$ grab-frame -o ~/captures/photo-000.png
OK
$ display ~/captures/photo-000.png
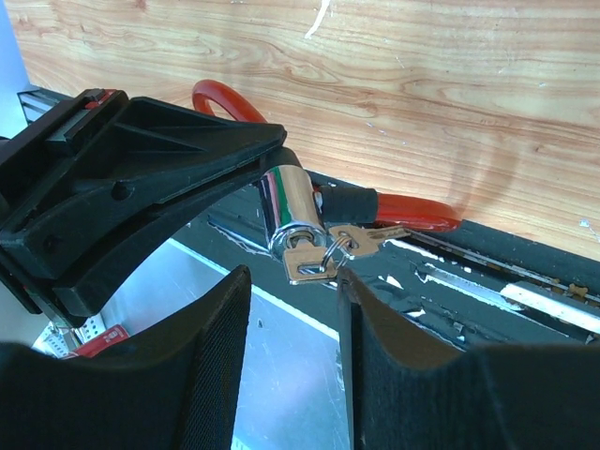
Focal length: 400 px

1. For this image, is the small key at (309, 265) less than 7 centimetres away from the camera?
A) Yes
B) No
B
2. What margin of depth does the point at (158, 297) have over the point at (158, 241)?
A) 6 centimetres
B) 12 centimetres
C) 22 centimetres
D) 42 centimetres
D
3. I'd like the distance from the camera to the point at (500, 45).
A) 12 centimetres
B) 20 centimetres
B
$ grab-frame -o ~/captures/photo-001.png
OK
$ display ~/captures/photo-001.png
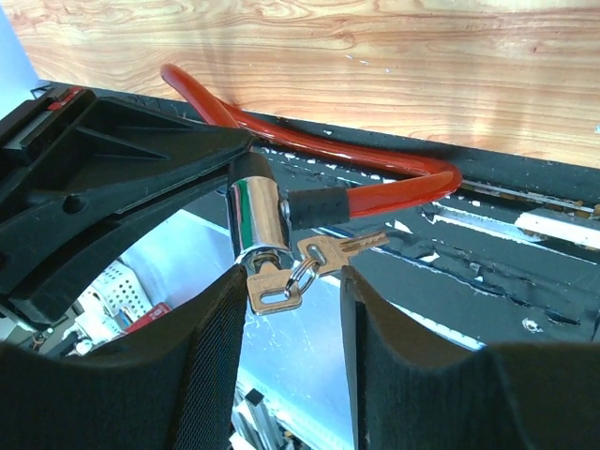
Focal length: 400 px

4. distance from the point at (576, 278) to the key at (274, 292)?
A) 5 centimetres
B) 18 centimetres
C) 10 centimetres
B
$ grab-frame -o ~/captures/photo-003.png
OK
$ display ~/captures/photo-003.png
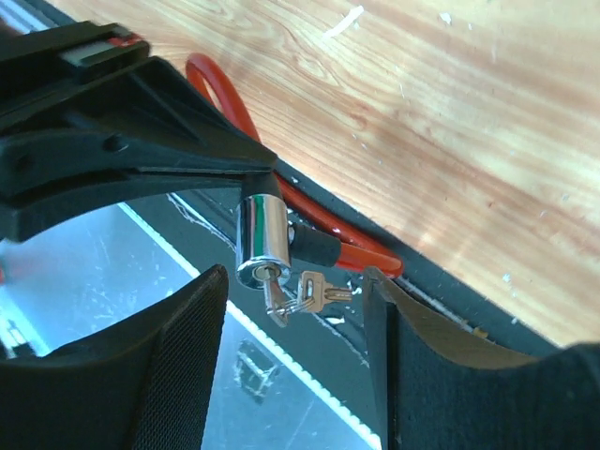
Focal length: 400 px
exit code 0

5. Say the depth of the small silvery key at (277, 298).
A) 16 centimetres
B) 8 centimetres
A
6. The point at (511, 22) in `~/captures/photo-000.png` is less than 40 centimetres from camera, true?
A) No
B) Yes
B
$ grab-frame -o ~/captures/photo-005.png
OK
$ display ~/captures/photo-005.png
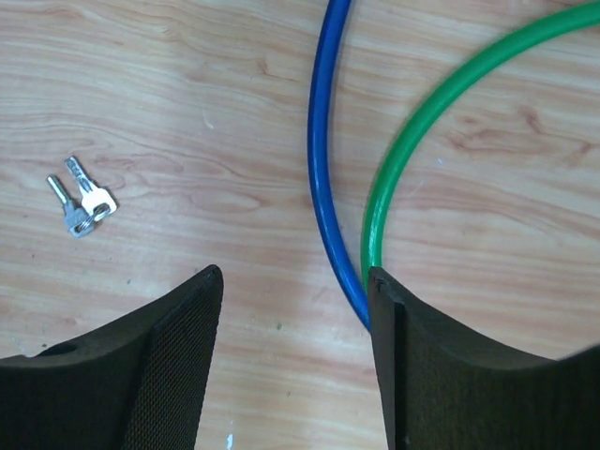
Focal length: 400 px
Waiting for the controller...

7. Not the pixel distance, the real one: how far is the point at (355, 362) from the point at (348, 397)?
3 centimetres.
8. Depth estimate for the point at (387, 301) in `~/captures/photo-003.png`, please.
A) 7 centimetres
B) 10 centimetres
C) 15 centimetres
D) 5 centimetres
B
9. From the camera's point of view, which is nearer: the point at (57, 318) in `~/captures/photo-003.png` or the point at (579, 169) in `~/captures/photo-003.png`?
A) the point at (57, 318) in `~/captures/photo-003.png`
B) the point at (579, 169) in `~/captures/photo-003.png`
B
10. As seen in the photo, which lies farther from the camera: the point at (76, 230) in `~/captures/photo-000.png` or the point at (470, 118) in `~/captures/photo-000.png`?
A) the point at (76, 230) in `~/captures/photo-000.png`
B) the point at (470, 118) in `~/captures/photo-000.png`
B
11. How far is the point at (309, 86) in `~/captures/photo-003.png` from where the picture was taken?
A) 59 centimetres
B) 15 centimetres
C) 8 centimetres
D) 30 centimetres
D
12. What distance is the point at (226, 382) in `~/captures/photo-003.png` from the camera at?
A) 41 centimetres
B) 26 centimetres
A
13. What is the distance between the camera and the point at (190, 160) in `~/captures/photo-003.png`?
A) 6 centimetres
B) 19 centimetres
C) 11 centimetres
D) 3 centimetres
B
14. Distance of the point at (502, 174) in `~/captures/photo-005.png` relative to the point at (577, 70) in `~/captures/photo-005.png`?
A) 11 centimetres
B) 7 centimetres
B
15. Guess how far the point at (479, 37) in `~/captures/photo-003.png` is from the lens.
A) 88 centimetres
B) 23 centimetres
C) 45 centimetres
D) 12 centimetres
B
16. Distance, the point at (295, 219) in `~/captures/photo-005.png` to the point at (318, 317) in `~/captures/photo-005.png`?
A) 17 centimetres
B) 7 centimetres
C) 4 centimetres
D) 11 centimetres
B
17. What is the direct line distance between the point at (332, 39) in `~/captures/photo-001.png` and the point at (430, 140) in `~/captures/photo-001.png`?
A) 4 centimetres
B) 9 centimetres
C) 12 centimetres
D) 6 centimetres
B
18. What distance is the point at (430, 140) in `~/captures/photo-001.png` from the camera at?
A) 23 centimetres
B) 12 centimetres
A
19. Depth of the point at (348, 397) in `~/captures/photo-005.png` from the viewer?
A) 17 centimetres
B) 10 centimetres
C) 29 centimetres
C
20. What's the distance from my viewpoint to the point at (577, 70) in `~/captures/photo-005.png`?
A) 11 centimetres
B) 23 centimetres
B
